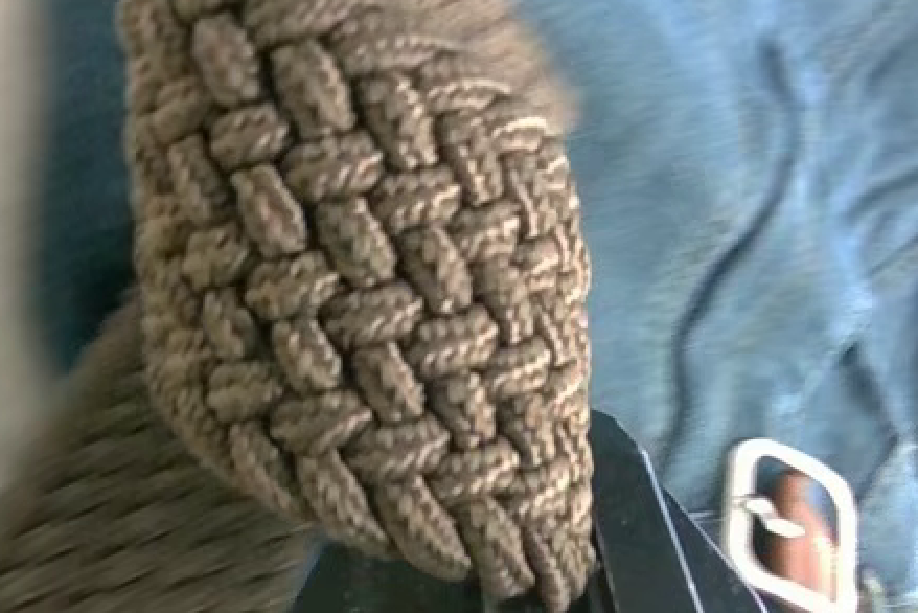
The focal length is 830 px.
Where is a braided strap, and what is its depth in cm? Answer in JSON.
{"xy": [360, 256], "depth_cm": 5.8}
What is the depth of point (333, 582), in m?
0.06
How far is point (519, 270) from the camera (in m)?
0.06
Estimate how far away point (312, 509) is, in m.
0.06
